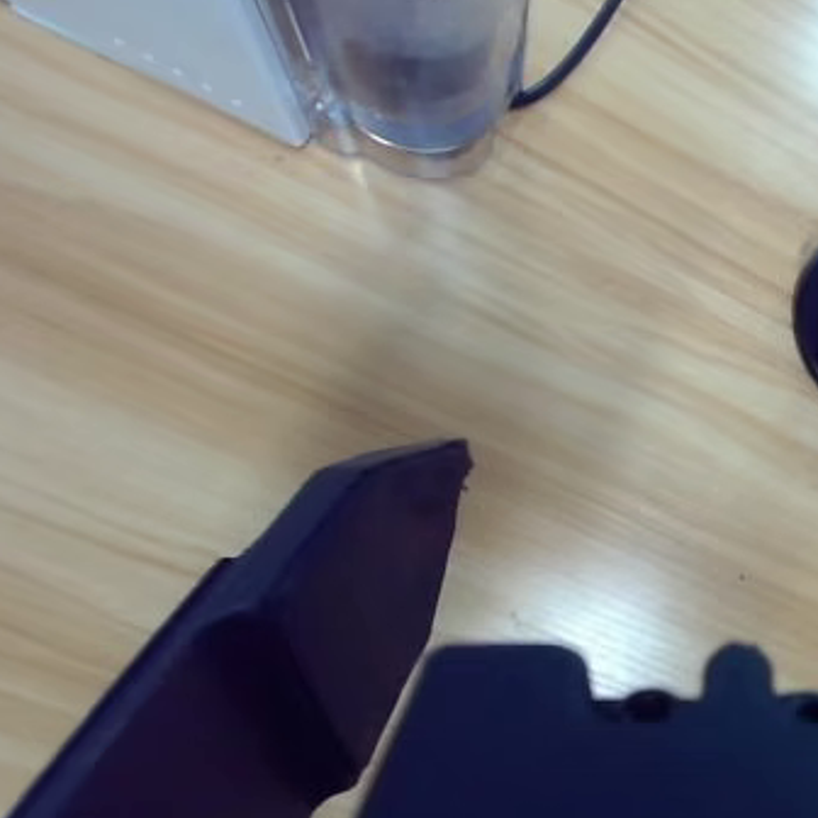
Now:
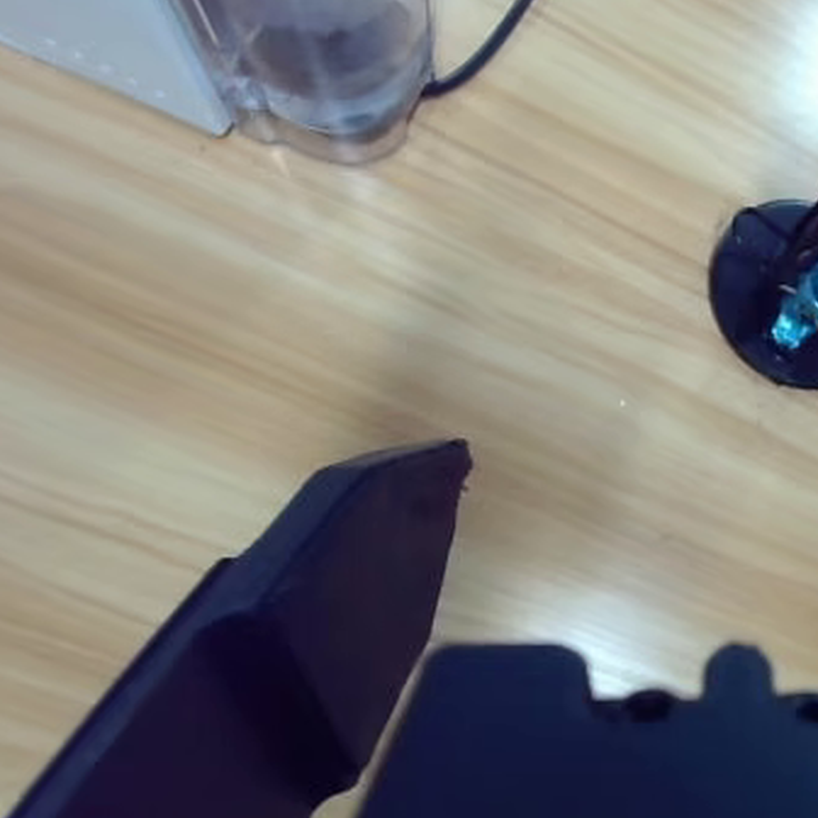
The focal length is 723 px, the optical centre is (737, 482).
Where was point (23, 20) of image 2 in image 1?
[87, 16]
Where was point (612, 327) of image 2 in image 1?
[694, 357]
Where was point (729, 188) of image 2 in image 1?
[817, 210]
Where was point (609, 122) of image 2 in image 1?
[697, 137]
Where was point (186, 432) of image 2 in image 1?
[265, 465]
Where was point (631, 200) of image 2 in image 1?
[717, 222]
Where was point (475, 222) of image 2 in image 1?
[559, 244]
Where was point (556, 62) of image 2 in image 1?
[645, 70]
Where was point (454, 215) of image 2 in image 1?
[537, 236]
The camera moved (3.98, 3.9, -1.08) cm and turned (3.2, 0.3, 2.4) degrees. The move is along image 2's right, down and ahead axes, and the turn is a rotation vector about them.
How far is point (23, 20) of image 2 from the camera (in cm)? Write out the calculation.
In image 1: (87, 16)
Lens distortion: too large to triangulate
Depth by eye ~ 28.1 cm
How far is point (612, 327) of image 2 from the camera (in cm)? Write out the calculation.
In image 1: (694, 357)
Lens distortion: small
With the camera's turn undone = (694, 357) rotated by (-3.2, -0.3, -2.4) degrees = (686, 400)
Shift in x = 686 - 612 = 74 px
Pixels from centre = 686 - 737 = -51 px
Depth = (focal length * move right - pixels from centre * move ahead) / shift = (723 * 3.98 - (-51) * (-1.08)) / 74 = (2877.54 - 55.08) / 74 = 2822.46 / 74 = 38.1 cm
